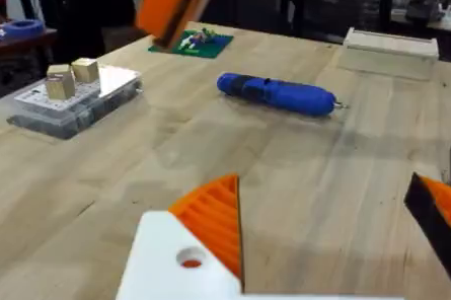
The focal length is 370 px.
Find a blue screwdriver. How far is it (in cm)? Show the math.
Location: (278, 92)
Edge pixels: (217, 82), (335, 105)
Size in the image = sqrt((335 - 217)^2 + (105 - 82)^2) = 120 px
True size ≈ 20.7 cm
Distance from the camera = focal length * true size / size in the image = 370 * 20.7 / 120 = 63.8 cm
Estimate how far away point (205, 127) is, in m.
0.56
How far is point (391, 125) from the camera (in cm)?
58.7
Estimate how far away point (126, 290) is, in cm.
9.7
